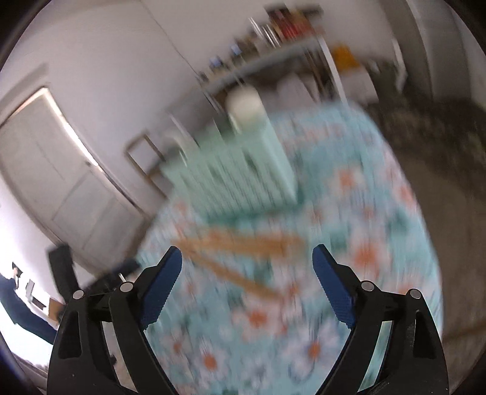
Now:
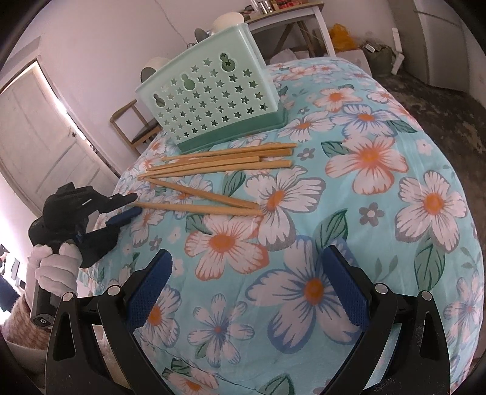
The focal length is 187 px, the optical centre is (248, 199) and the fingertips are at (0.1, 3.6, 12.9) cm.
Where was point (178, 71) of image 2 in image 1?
[204, 162]
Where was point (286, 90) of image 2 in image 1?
[301, 160]
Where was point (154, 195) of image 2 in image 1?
[193, 268]
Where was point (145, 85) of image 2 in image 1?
[172, 168]
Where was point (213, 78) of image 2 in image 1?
[237, 171]
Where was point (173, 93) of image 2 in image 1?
[201, 178]
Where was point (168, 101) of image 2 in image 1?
[195, 184]
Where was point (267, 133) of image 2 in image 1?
[286, 216]
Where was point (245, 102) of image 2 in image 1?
[266, 191]
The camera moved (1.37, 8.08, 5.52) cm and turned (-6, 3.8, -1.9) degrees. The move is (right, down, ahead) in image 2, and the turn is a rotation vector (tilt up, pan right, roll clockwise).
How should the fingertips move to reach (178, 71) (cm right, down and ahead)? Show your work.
Match in image 1: (204, 162)
Lens distortion: too large to triangulate
Estimated depth ≈ 18.0 cm
Right of the camera ≈ -8.7 cm
Down from the camera ≈ -15.9 cm
From the fingertips = (right, down, depth) - fingertips = (-8.7, -15.9, 18.0) - (0.1, 3.6, 12.9) = (-8.8, -19.5, 5.1) cm
Would the fingertips close on that exact spot? no
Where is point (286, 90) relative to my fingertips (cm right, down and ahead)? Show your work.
Match in image 1: (301, 160)
Lens distortion: too large to triangulate
Estimated depth ≈ 26.9 cm
Right of the camera ≈ 6.4 cm
Down from the camera ≈ -18.3 cm
From the fingertips = (right, down, depth) - fingertips = (6.4, -18.3, 26.9) - (0.1, 3.6, 12.9) = (6.3, -21.9, 14.0) cm
Would the fingertips close on that exact spot? no
